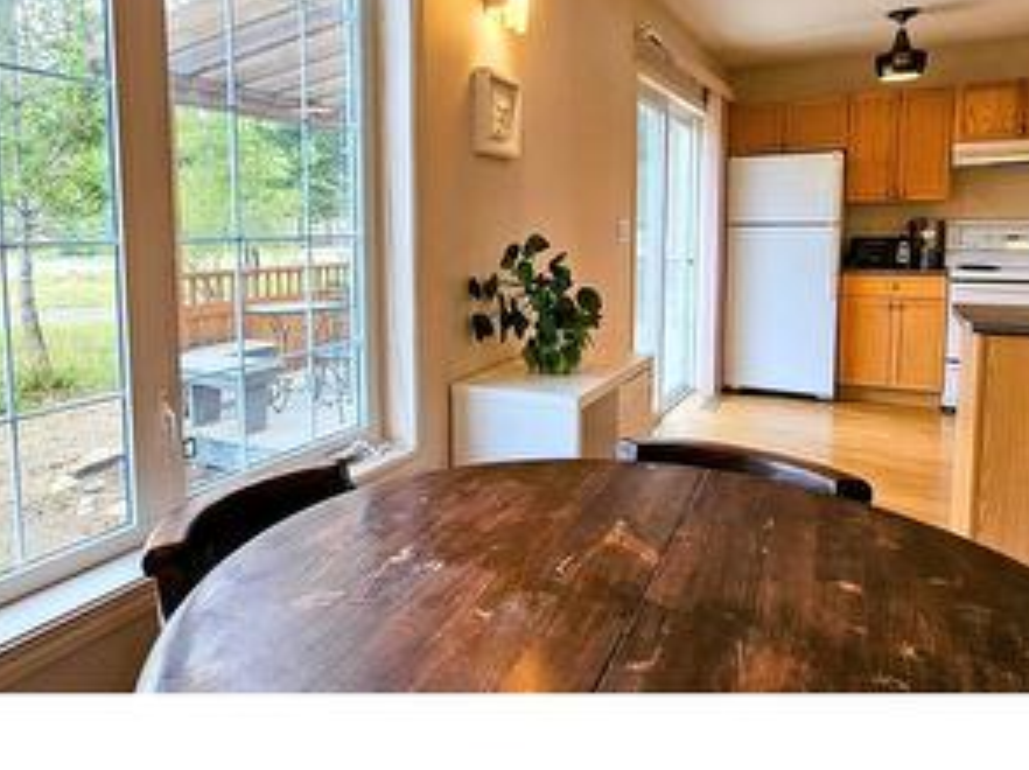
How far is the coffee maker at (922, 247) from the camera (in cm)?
496.5
